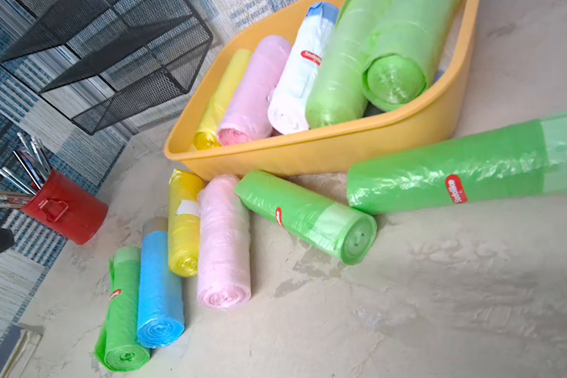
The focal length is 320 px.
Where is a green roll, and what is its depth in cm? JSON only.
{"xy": [339, 229], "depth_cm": 24.6}
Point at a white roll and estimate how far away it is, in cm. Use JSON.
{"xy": [291, 91], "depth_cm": 29.7}
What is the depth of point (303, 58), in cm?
31.4
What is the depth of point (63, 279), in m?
0.59
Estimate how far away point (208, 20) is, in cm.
53.4
